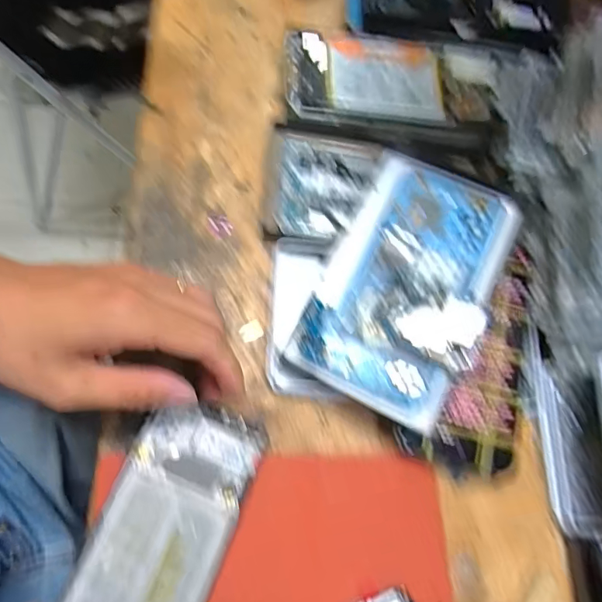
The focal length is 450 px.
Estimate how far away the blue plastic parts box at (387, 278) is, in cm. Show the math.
Endpoints: (467, 178), (358, 403)
Physical size: about 16.1 cm
Size in the image = sqrt((467 - 358)^2 + (403 - 178)^2) = 250 px
Depth = focal length * physical size / size in the image = 450 * 16.1 / 250 = 29.0 cm
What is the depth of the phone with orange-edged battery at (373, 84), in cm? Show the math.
Endpoints: (283, 72), (489, 99)
Physical size: about 16.0 cm
Size in the image = sqrt((489 - 283)^2 + (99 - 72)^2) = 208 px
Depth = focal length * physical size / size in the image = 450 * 16.0 / 208 = 34.6 cm
